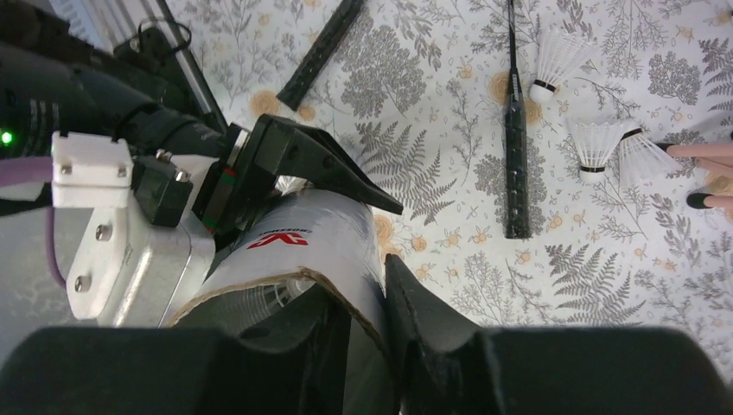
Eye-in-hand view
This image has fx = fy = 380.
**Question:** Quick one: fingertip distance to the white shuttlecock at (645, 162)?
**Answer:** 0.435m.

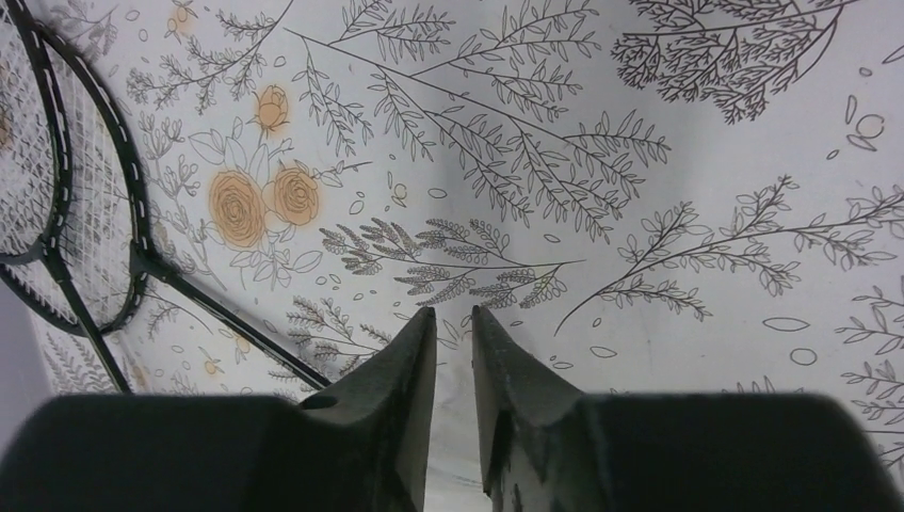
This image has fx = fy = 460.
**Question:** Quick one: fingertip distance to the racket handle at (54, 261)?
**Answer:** 0.301m.

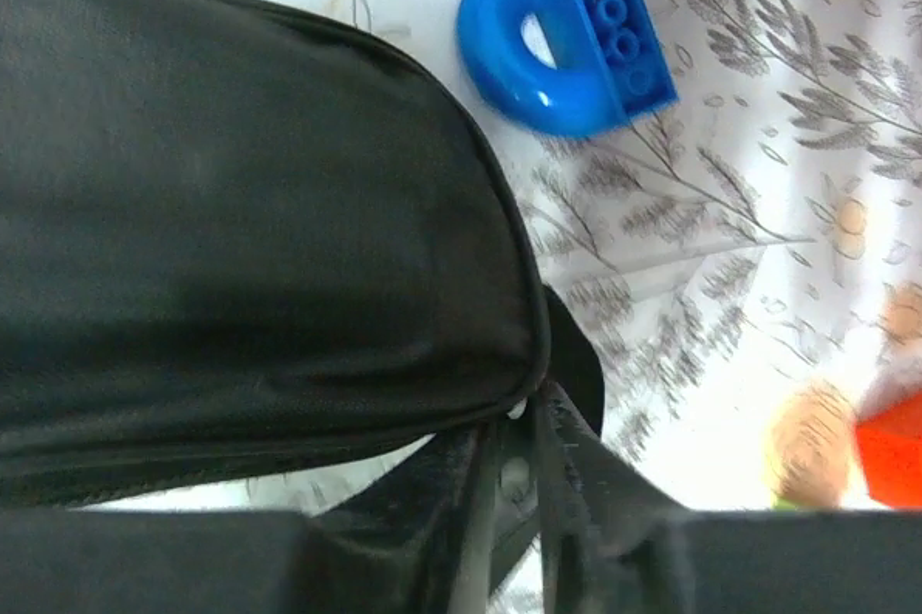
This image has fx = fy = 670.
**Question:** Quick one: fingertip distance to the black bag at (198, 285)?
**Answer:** 0.068m.

